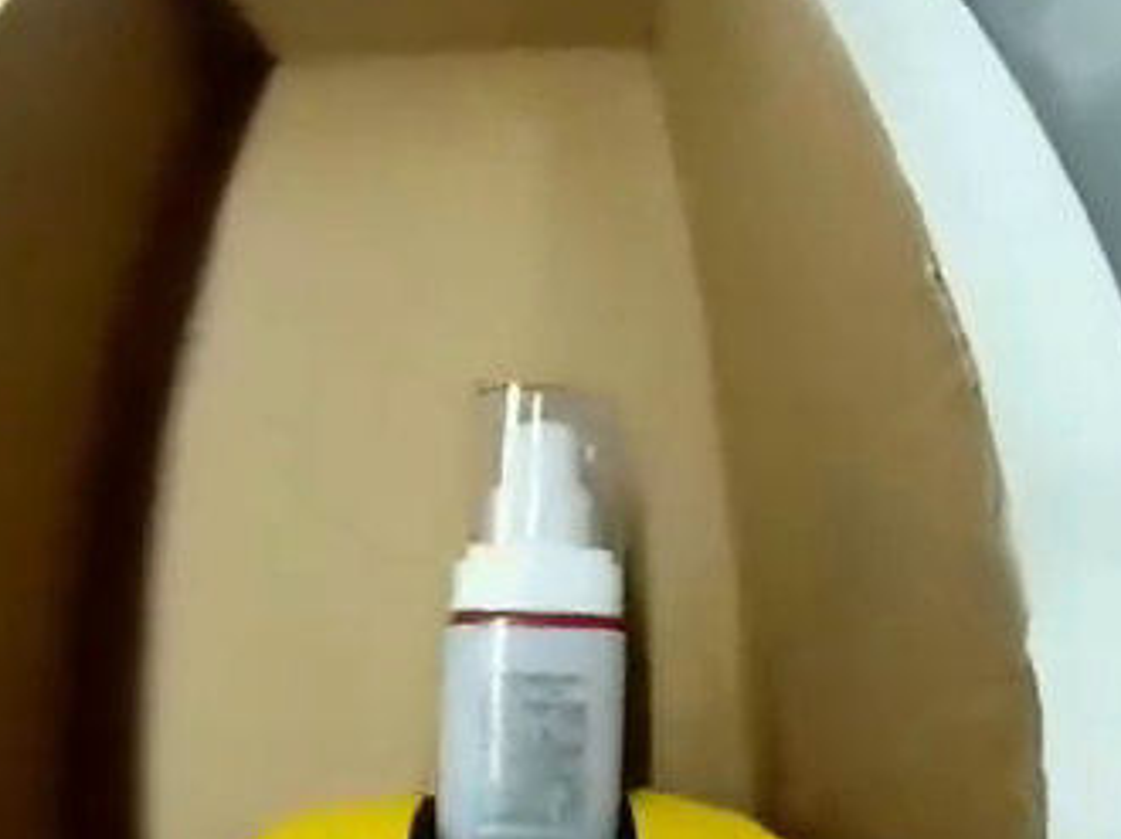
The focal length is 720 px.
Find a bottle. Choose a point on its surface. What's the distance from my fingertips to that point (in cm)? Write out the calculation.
Where the fingertips would meet: pixel (511, 732), depth ≈ 12.4 cm
Bottle: pixel (531, 759), depth ≈ 9.4 cm
Ahead = object depth − fingertip depth = 9.4 − 12.4 = -3.0 cm
Right of the fingertips ≈ 0.3 cm
Down from the fingertips ≈ -0.8 cm
Distance = √(ahead² + right² + down²) = √((-3.0)² + 0.3² + (-0.8)²) = 3.1 cm
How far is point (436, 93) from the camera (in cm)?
19.5
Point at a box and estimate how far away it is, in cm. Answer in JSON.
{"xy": [341, 134], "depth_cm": 18.9}
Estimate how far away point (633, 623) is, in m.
0.142
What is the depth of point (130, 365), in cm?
15.7
